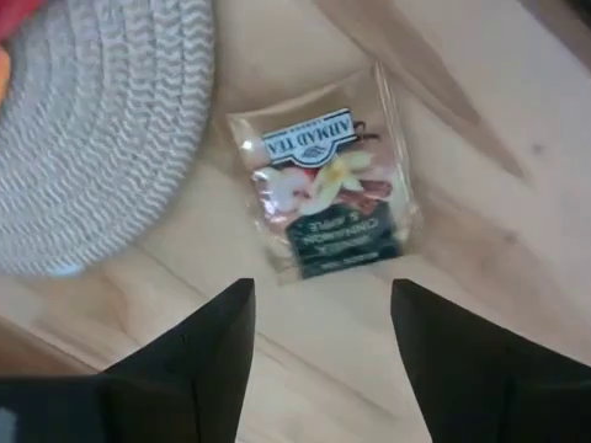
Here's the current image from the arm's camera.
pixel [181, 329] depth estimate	74 mm
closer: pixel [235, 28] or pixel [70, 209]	pixel [235, 28]
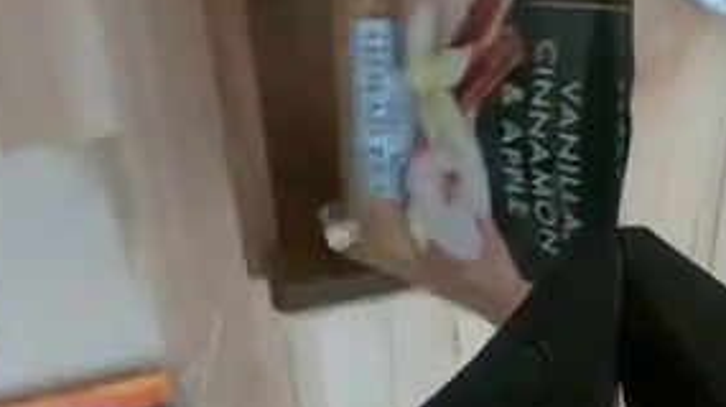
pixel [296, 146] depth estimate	220 mm
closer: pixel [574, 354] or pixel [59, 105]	pixel [574, 354]
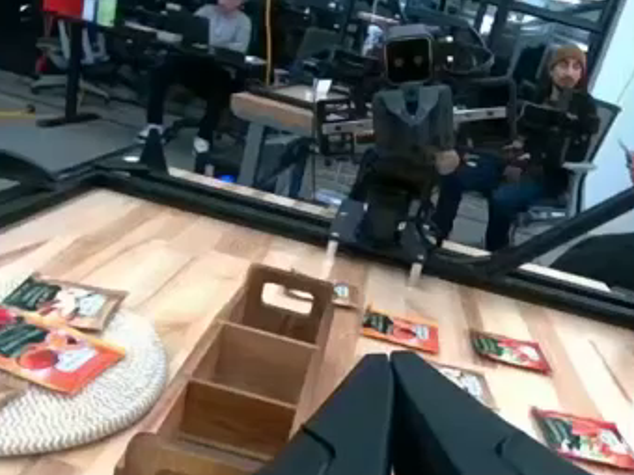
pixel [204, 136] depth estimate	3515 mm
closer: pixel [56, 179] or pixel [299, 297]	pixel [299, 297]
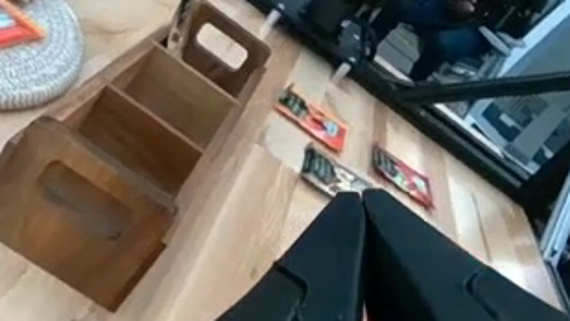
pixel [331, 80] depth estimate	698 mm
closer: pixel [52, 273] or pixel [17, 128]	pixel [52, 273]
